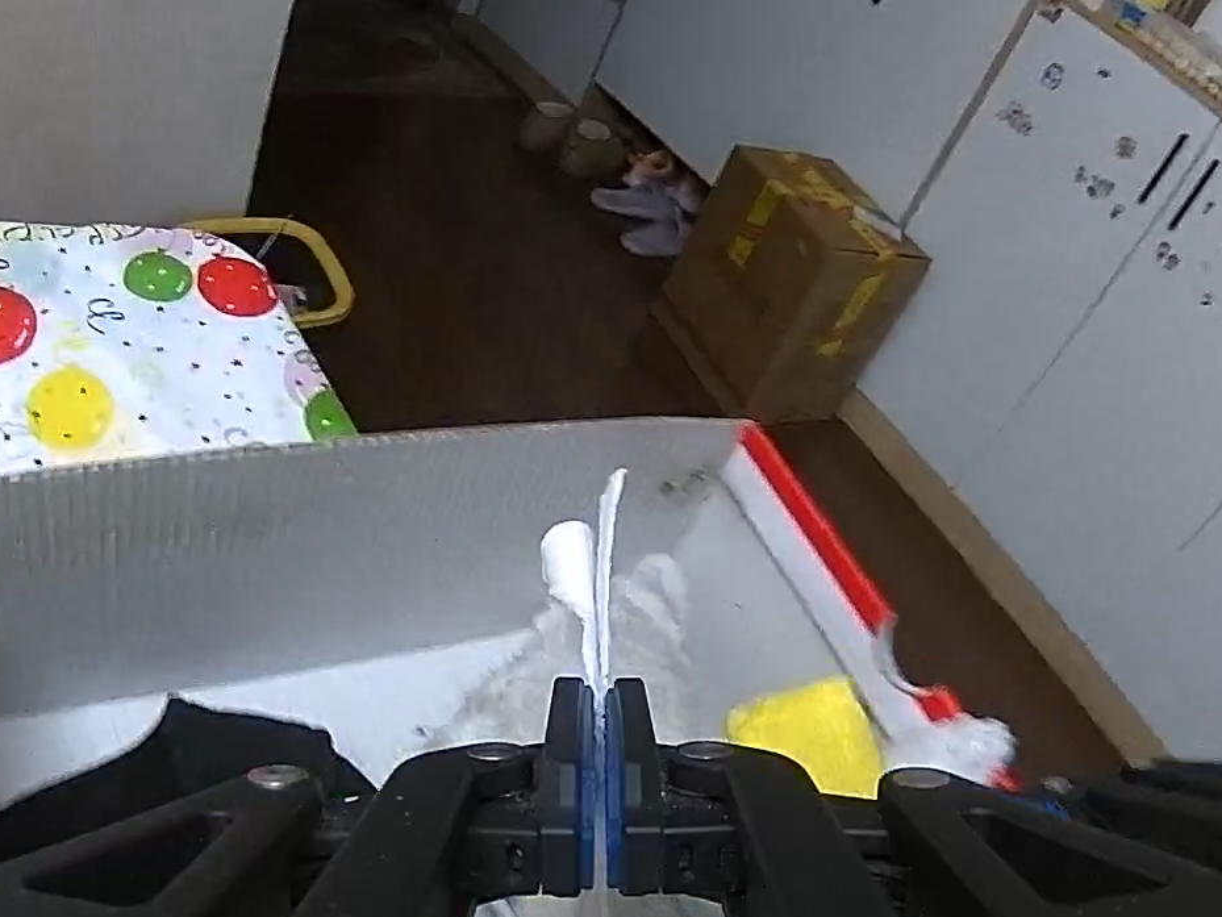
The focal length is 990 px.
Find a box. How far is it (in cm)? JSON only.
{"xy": [789, 280], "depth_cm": 167.5}
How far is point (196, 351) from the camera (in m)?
0.407
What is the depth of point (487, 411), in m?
1.627
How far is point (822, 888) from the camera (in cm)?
7.3
